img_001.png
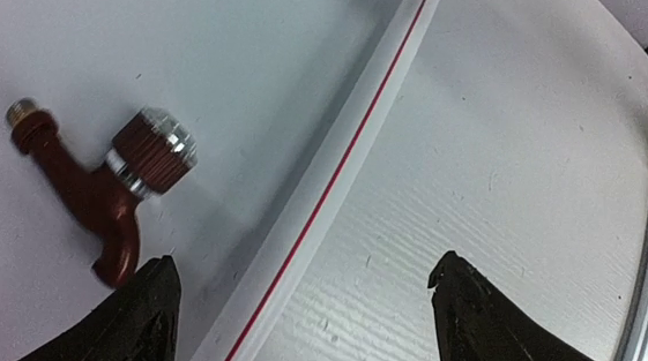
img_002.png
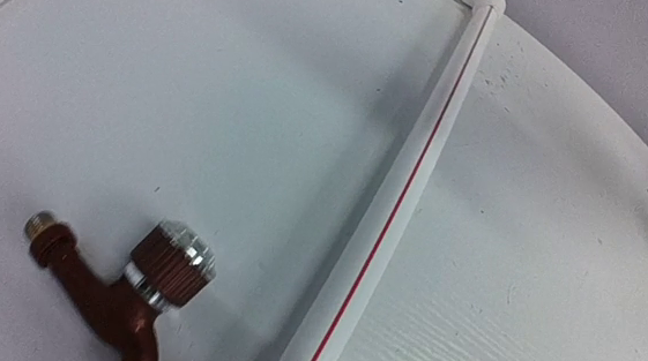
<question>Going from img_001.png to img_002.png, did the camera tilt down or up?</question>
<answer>up</answer>
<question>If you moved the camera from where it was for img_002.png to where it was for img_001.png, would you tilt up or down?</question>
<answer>down</answer>
